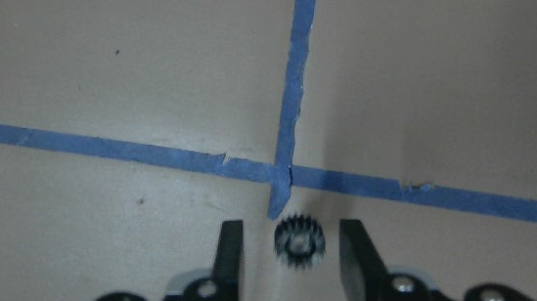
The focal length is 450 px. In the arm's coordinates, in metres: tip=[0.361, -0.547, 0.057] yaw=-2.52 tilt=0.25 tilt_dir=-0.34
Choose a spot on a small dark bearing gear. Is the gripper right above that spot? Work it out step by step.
Small dark bearing gear: at (299, 239)
Where the gripper would land: (300, 217)
Error right in the image ≈ 0.000 m
Error up in the image ≈ -0.010 m
Image right, in the arm's axes = (cos(yaw), sin(yaw)) = (cos(-2.52), sin(-2.52)) = (-0.813, -0.582)
Image up, in the arm's axes = (-sin(yaw), cos(yaw)) = (0.582, -0.813)
Move = error right × image right + error up × image up = 0.000 × (-0.813, -0.582) + (-0.010) × (0.582, -0.813) = (-0.006, 0.008) m
Target = tip + move = (0.361, -0.547) + (-0.006, 0.008) = (0.355, -0.539) m
Distance to move = √((-0.006)² + 0.008²) = 0.010 m
Lined up (within 0.02 m)? 0.010 < 0.02, so yes
